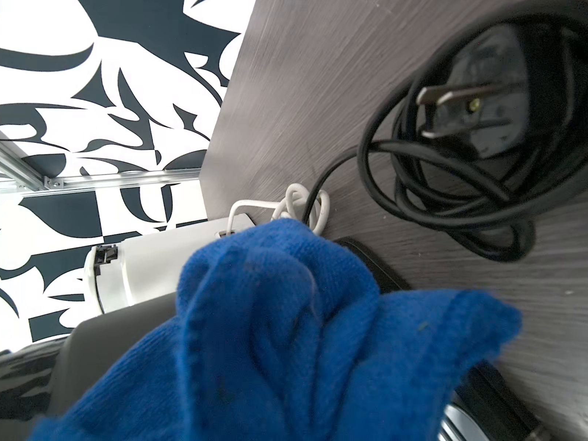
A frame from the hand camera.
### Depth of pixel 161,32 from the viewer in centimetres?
34.6 cm

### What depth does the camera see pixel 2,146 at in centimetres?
47.9 cm

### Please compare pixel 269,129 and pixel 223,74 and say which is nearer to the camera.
Pixel 269,129

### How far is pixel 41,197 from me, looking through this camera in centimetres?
65.9 cm

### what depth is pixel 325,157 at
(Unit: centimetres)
22.4 cm

